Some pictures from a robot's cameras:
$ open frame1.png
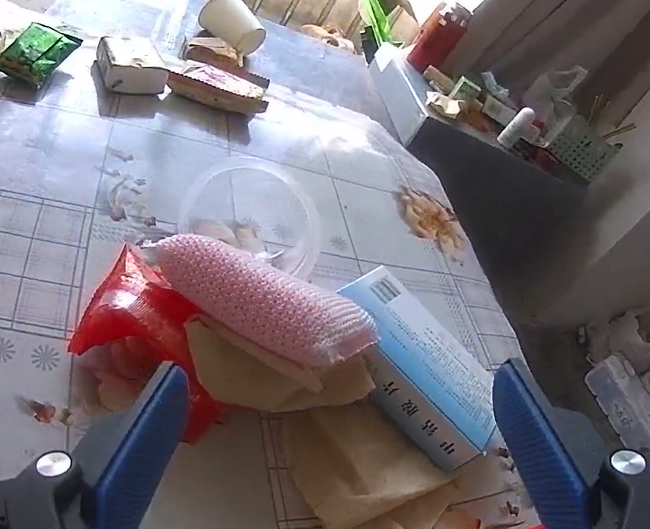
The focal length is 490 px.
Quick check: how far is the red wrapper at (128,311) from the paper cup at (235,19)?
51.8cm

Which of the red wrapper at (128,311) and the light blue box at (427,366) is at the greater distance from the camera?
the light blue box

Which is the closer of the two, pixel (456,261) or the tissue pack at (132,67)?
the tissue pack at (132,67)

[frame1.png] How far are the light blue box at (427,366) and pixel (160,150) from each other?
24.6cm

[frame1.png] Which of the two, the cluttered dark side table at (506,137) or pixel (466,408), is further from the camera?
the cluttered dark side table at (506,137)

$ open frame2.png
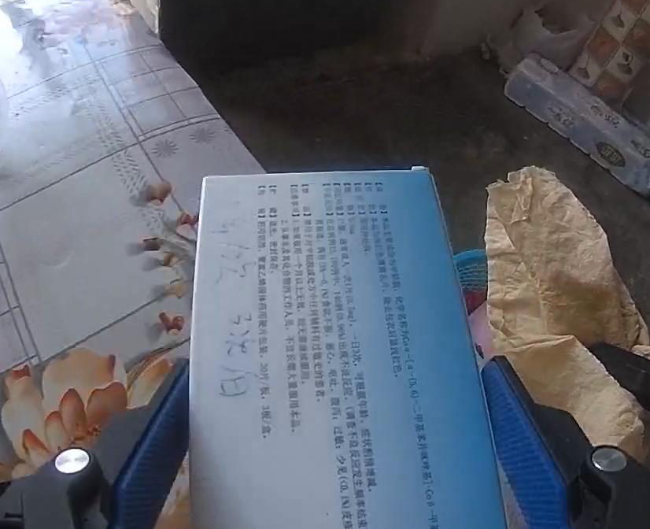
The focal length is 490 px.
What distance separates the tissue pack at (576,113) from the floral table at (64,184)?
121.4cm

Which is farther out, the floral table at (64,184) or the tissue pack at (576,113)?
the tissue pack

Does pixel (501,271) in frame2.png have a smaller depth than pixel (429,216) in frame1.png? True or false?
true

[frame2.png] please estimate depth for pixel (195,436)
10.0cm

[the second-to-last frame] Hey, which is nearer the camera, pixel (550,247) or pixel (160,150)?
pixel (160,150)

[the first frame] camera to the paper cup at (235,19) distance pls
58.5cm

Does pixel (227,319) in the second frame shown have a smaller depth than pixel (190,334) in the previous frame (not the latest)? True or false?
true

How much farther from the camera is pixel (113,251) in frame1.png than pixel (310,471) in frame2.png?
17.1cm

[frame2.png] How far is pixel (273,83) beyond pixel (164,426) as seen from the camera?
93.6cm

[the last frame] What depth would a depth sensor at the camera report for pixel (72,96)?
27.8cm

